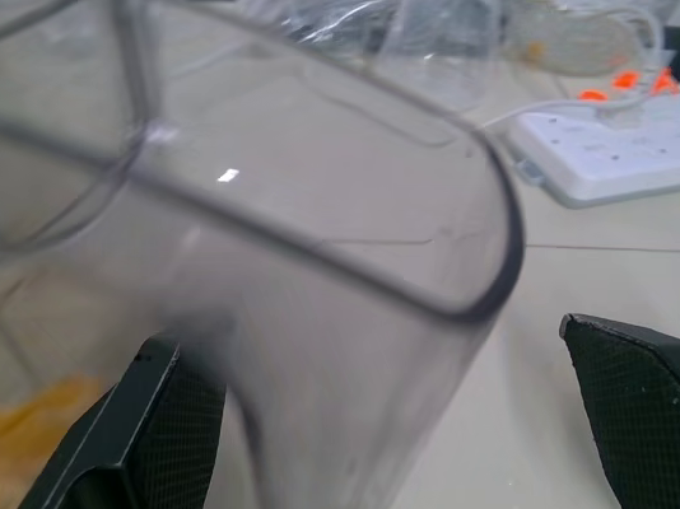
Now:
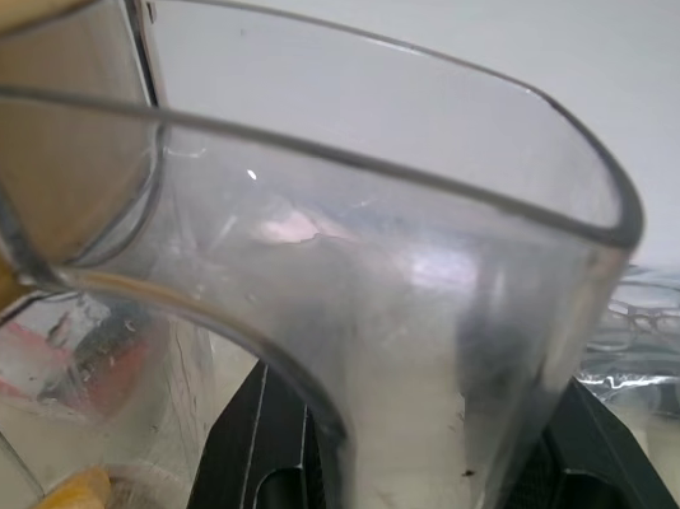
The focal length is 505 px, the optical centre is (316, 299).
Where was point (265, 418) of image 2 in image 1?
on the gripper
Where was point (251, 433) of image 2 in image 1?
on the gripper
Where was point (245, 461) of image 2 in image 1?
on the gripper
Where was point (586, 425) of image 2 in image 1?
on the gripper
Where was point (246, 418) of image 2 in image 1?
on the gripper
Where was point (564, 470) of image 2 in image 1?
on the gripper
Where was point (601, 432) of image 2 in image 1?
on the gripper
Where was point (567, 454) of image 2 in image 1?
on the gripper
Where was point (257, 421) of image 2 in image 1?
on the gripper
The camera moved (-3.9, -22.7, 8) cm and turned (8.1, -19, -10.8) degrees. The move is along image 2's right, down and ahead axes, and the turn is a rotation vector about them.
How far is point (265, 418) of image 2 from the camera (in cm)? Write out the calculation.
In image 1: it moves with the camera, so can't triangulate
Depth ≈ 6.7 cm
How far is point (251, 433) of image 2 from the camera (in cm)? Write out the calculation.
In image 1: it moves with the camera, so can't triangulate
Depth ≈ 6.5 cm
